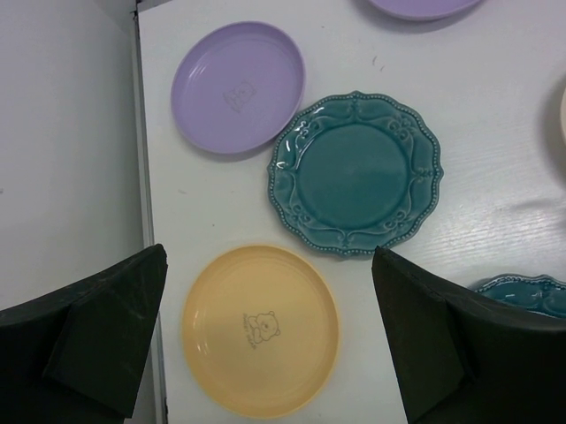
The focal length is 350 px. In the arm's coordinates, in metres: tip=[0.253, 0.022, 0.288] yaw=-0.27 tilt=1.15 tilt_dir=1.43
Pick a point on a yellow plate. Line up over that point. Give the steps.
Yellow plate: at (262, 327)
Spot straight below the gripper: (342, 286)
Offset right in the image ≈ -0.100 m
Offset up in the image ≈ -0.047 m
Image right, in the arm's axes = (cos(yaw), sin(yaw)) = (cos(-0.27), sin(-0.27)) = (0.964, -0.267)
Image up, in the arm's axes = (-sin(yaw), cos(yaw)) = (0.267, 0.964)
Move = offset right × image right + offset up × image up = -0.100 × (0.964, -0.267) + (-0.047) × (0.267, 0.964) = (-0.109, -0.019) m
New position = tip + move = (0.253, 0.022) + (-0.109, -0.019) = (0.144, 0.003) m
Length of the move = √((-0.109)² + (-0.019)²) = 0.111 m
Lined up before moving (within 0.02 m)? 0.111 ≥ 0.02, so no
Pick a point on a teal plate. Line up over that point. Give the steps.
Teal plate: at (355, 168)
Spot straight below the gripper: (342, 286)
Offset right in the image ≈ 0.024 m
Offset up in the image ≈ 0.143 m
Image right, in the arm's axes = (cos(yaw), sin(yaw)) = (cos(-0.27), sin(-0.27)) = (0.964, -0.267)
Image up, in the arm's axes = (-sin(yaw), cos(yaw)) = (0.267, 0.964)
Move = offset right × image right + offset up × image up = 0.024 × (0.964, -0.267) + 0.143 × (0.267, 0.964) = (0.061, 0.131) m
New position = tip + move = (0.253, 0.022) + (0.061, 0.131) = (0.314, 0.153) m
Length of the move = √(0.061² + 0.131²) = 0.145 m
Lined up before moving (within 0.02 m)? 0.145 ≥ 0.02, so no
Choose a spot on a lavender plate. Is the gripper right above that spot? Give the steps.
Lavender plate: at (239, 83)
Spot straight below the gripper: (342, 286)
Offset right in the image ≈ -0.130 m
Offset up in the image ≈ 0.286 m
Image right, in the arm's axes = (cos(yaw), sin(yaw)) = (cos(-0.27), sin(-0.27)) = (0.964, -0.267)
Image up, in the arm's axes = (-sin(yaw), cos(yaw)) = (0.267, 0.964)
Move = offset right × image right + offset up × image up = -0.130 × (0.964, -0.267) + 0.286 × (0.267, 0.964) = (-0.049, 0.310) m
New position = tip + move = (0.253, 0.022) + (-0.049, 0.310) = (0.204, 0.332) m
Length of the move = √((-0.049)² + 0.310²) = 0.314 m
Lined up (within 0.02 m)? 0.314 ≥ 0.02, so no
